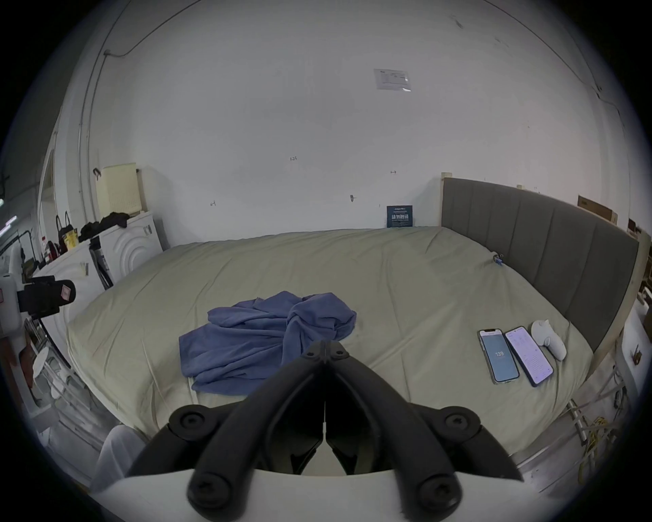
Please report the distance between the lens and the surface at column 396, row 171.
about 106.9 centimeters
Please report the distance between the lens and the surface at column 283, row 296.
about 53.2 centimeters
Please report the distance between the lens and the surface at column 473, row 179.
about 101.6 centimeters
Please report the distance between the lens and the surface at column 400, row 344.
about 35.8 centimeters
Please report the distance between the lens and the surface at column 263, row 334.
about 39.8 centimeters
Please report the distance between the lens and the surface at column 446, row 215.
about 99.4 centimeters
